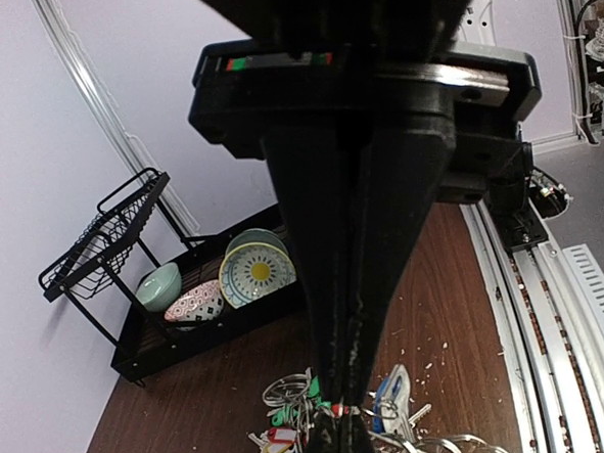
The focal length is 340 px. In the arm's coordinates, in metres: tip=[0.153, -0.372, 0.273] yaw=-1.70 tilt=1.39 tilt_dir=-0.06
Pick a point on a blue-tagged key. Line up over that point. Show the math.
Blue-tagged key: at (390, 394)
Where the gripper would land: (340, 427)
Offset right in the picture ≈ -0.040 m, after correcting for the viewing angle (in raw pixels, the point is right of the landing spot)
Offset up in the picture ≈ 0.152 m
Picture right, in the arm's axes = (cos(yaw), sin(yaw)) = (cos(-1.70), sin(-1.70)) = (-0.129, -0.992)
Picture up, in the arm's axes = (-sin(yaw), cos(yaw)) = (0.992, -0.129)
Move = offset right × picture right + offset up × picture up = -0.040 × (-0.129, -0.992) + 0.152 × (0.992, -0.129) = (0.156, 0.020) m
Target = tip + move = (0.153, -0.372) + (0.156, 0.020) = (0.309, -0.352) m
Length of the move = √(0.156² + 0.020²) = 0.157 m
Lined up before the move (within 0.02 m)? 0.157 ≥ 0.02, so no
